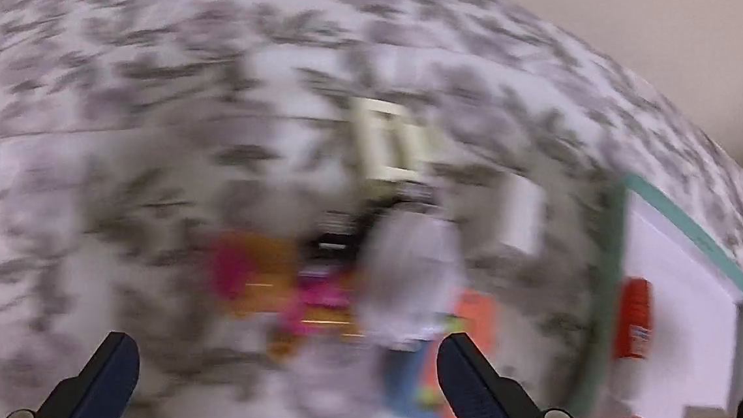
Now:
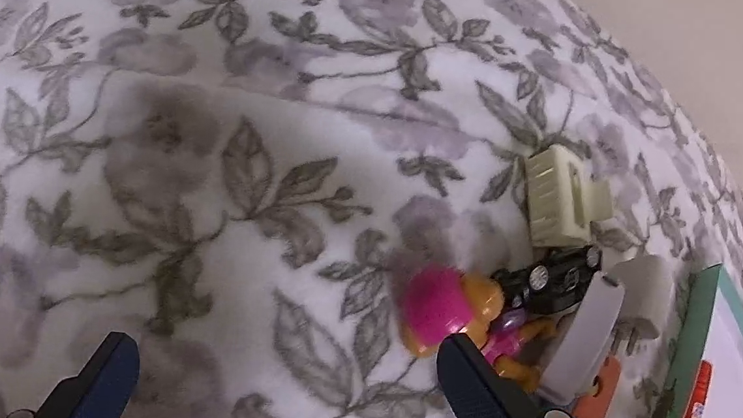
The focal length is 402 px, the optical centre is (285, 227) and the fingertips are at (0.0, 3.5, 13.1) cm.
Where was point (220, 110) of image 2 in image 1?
[72, 151]
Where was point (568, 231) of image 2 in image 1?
[378, 176]
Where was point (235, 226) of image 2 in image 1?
[87, 238]
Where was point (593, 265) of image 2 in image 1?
[425, 204]
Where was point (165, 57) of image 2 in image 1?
[38, 120]
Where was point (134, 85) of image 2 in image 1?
[14, 147]
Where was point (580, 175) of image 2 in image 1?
[399, 122]
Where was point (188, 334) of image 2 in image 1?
[59, 328]
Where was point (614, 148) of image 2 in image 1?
[468, 89]
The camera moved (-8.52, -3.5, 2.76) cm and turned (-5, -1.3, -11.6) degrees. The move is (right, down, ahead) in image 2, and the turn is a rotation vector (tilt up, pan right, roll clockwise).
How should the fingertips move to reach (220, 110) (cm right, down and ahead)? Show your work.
Same point in image 1: (72, 151)
Lens distortion: too large to triangulate
Depth ≈ 20.1 cm
Right of the camera ≈ -3.3 cm
Down from the camera ≈ -6.1 cm
From the fingertips = (right, down, depth) - fingertips = (-3.3, -6.1, 20.1) - (0.0, 3.5, 13.1) = (-3.3, -9.6, 7.0) cm
Between the fingers? no
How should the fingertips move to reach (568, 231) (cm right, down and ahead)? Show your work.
Same point in image 1: (378, 176)
Lens distortion: too large to triangulate
Depth ≈ 16.8 cm
Right of the camera ≈ 14.5 cm
Down from the camera ≈ 0.2 cm
From the fingertips = (right, down, depth) - fingertips = (14.5, 0.2, 16.8) - (0.0, 3.5, 13.1) = (14.5, -3.3, 3.7) cm
Between the fingers? no
